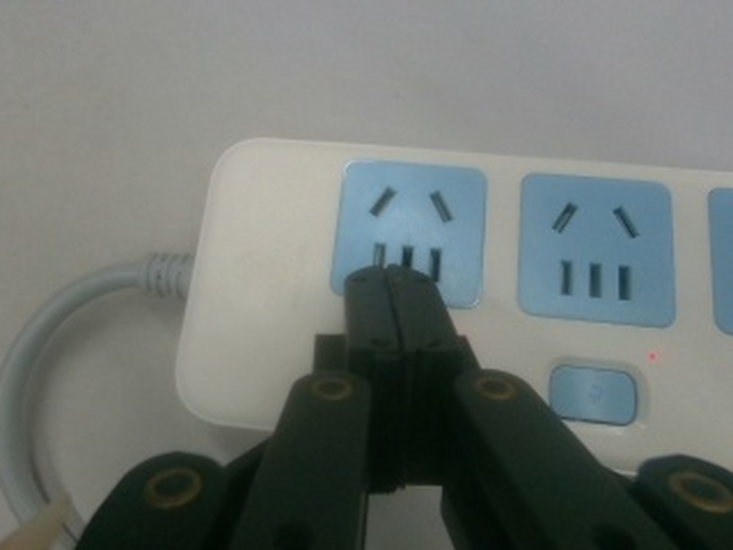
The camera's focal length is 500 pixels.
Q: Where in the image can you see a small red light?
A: (651, 354)
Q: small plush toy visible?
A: No
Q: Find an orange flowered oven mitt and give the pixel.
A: Orange flowered oven mitt not found
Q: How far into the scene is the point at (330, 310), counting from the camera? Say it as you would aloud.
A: Eleven centimetres
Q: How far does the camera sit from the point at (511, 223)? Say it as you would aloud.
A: Twelve centimetres
